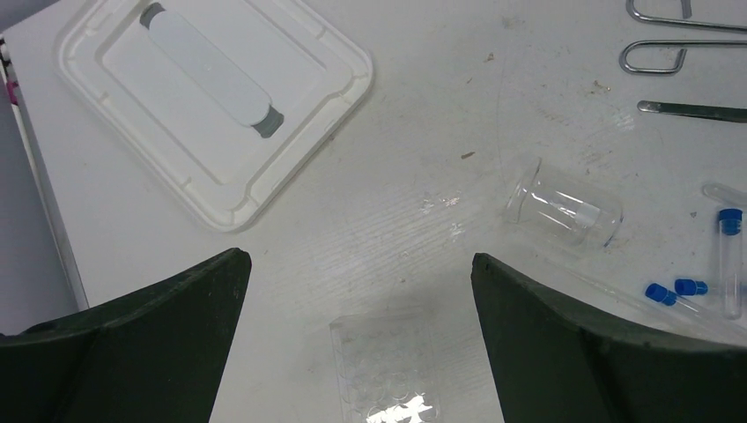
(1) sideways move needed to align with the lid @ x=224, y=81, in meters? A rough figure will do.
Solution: Left: 0.14 meters
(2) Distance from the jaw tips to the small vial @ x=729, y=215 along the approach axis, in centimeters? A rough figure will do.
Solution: 11 centimeters
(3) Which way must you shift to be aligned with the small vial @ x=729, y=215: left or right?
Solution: Right
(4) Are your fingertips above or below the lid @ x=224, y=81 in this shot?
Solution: Below
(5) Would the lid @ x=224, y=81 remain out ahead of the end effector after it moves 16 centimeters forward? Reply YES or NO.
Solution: YES
